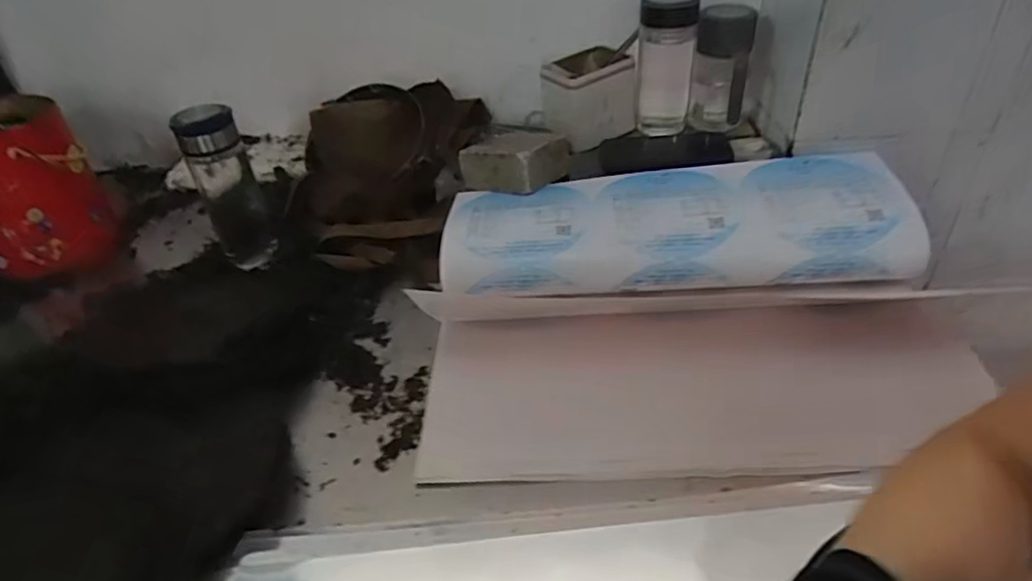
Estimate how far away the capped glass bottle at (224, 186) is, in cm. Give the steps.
Edge pixels: (194, 105), (266, 267)
Real size: about 20.5 cm
Size in the image = sqrt((266 - 194)^2 + (267 - 105)^2) = 177 px
Focal length: about 620 px
Distance from the camera = focal length * real size / size in the image = 620 * 20.5 / 177 = 71.8 cm
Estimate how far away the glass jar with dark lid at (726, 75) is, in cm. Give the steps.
Edge pixels: (731, 3), (710, 132)
Real size: about 18.2 cm
Size in the image = sqrt((731 - 710)^2 + (132 - 3)^2) = 131 px
Distance from the camera = focal length * real size / size in the image = 620 * 18.2 / 131 = 86.1 cm
